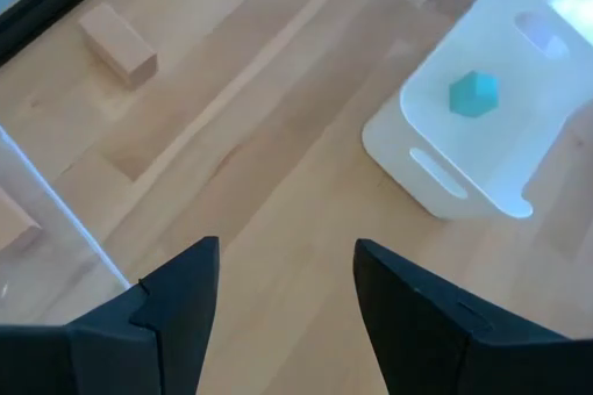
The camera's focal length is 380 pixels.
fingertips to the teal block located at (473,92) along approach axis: 28.0 centimetres
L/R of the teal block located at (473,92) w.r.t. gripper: right
